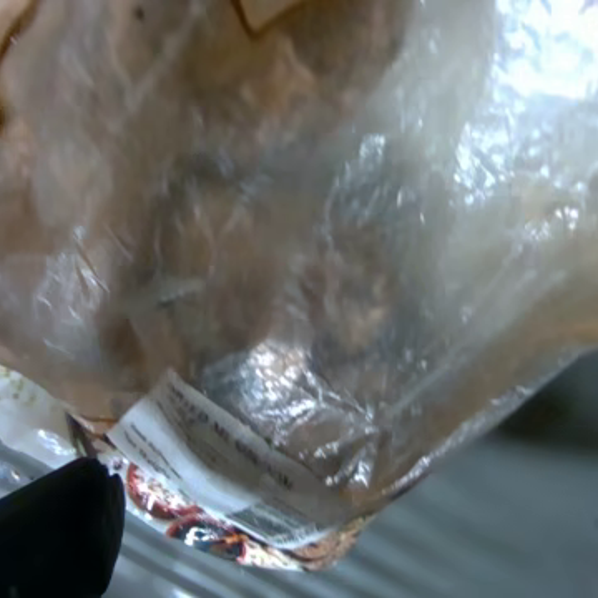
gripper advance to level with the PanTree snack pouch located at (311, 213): 16 millimetres
